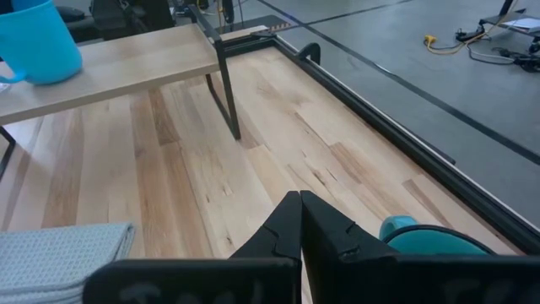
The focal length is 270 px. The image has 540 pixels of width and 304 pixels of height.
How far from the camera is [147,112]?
0.574 meters

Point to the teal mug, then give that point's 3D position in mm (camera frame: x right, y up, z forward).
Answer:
[430, 239], at (138, -74, 234)

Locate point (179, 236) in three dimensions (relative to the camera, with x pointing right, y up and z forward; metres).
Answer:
(-0.119, -0.109, 0.354)

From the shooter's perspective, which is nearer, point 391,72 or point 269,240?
point 269,240

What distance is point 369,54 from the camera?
8.428ft

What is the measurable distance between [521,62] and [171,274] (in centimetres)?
310.1

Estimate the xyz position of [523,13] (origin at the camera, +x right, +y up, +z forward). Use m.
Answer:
(2.407, 1.323, 2.591)

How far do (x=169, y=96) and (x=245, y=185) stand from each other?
12.95 inches

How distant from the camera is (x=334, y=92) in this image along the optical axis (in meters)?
0.569

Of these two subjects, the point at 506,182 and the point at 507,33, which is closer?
the point at 506,182

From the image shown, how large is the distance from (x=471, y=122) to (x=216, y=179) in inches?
76.67

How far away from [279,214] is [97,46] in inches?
20.66

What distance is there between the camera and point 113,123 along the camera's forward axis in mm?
554

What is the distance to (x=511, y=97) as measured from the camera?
1927mm

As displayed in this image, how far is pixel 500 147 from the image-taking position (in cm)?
158.3

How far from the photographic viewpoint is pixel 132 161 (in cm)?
46.5

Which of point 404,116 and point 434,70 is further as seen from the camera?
point 434,70

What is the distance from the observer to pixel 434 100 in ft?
6.448
